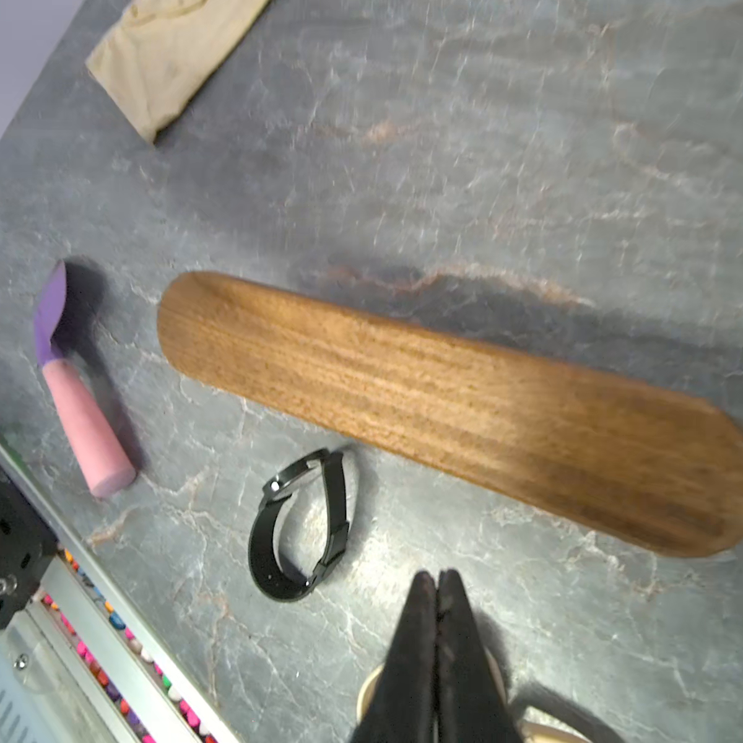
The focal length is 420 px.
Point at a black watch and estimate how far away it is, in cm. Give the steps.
Location: (286, 589)
Edges: (291, 601), (307, 454)
Span in pixels = sqrt((307 - 291)^2 + (601 - 454)^2) = 148 px
Physical span ≈ 8.0 cm
Distance = focal length * physical span / span in pixels = 420 * 8.0 / 148 = 22.7 cm
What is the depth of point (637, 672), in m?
0.192
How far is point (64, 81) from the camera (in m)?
0.419
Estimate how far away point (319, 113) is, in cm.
31.3
